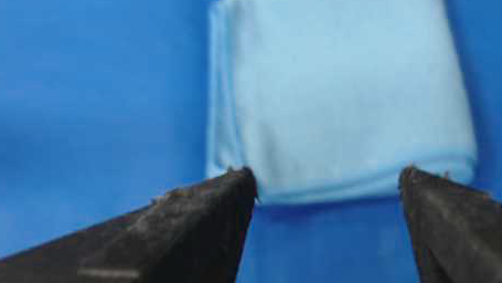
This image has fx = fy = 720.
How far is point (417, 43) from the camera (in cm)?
42.5
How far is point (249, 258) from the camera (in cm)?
38.0
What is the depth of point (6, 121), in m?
0.440
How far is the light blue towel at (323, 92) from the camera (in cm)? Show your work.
Physical size ≈ 14.9 cm
Edges: (208, 104), (463, 78)
Apparent size = sqrt((463 - 208)^2 + (104 - 78)^2) = 256 px
Depth = focal length * physical size / apparent size = 720 * 14.9 / 256 = 41.9 cm
